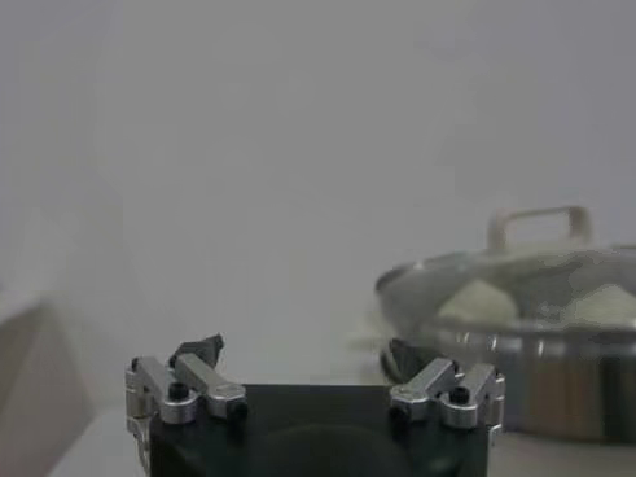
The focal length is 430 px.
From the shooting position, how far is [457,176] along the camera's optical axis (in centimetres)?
55.6

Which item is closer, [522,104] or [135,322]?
[522,104]

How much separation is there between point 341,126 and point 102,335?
17.49 inches

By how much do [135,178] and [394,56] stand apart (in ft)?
1.22

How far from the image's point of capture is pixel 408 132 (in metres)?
0.55

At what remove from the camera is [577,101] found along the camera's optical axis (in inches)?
21.29

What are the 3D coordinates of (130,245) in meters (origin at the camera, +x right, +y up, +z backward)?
(-0.261, -0.010, -0.574)

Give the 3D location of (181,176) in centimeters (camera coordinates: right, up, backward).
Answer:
(-18.2, 8.2, -55.9)

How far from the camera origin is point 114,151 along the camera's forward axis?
55.4 cm

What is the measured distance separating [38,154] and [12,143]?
39 mm

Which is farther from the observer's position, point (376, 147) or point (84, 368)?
point (84, 368)

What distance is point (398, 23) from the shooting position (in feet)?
1.74

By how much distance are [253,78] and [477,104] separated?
283 millimetres

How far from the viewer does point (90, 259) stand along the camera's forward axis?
0.58m

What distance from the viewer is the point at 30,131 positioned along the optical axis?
0.55 m

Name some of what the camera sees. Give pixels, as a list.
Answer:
- steamer [600, 377]

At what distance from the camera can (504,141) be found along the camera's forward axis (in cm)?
54.9

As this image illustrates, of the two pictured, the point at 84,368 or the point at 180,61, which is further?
the point at 84,368
